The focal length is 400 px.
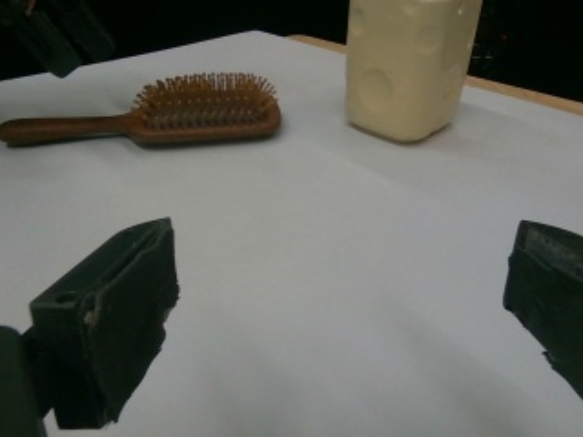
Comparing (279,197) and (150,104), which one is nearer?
(279,197)

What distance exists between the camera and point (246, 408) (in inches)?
6.09

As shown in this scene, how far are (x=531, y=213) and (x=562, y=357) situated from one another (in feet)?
0.66

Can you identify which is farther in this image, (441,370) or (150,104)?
(150,104)

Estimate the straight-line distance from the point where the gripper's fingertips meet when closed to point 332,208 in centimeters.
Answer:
14.9

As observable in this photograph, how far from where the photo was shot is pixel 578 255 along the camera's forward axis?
0.239 ft

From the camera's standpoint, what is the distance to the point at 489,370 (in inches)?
6.45

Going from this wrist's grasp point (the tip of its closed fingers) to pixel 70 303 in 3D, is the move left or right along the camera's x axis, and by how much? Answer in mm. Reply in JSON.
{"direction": "left", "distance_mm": 45}

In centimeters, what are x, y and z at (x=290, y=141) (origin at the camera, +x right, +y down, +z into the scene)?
(0.0, -6.6, 34.0)

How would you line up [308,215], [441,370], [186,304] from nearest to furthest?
[441,370] → [186,304] → [308,215]

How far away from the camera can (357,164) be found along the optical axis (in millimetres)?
305

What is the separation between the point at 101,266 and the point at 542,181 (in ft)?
0.99

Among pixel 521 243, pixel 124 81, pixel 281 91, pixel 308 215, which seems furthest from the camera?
pixel 124 81

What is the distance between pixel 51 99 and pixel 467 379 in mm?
477

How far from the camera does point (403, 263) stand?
0.712 feet

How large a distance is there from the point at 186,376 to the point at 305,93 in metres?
0.34

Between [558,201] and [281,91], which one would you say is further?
[281,91]

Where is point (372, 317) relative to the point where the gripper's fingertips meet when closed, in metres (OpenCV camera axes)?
(0.027, 0.041, 0.076)

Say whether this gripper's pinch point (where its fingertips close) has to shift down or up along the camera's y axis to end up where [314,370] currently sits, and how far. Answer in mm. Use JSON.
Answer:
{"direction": "down", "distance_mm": 58}

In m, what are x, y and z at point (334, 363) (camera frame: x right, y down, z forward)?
(0.018, 0.062, 0.169)

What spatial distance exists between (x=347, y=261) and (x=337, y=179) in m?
0.09

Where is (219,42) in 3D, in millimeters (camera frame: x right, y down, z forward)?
(-110, -271, 611)

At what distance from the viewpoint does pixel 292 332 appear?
18.3 centimetres

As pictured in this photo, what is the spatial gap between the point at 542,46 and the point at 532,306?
1.93 meters

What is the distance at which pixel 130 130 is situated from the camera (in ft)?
1.09

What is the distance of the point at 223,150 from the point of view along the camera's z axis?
1.079 feet

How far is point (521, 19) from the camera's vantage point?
162.3 cm
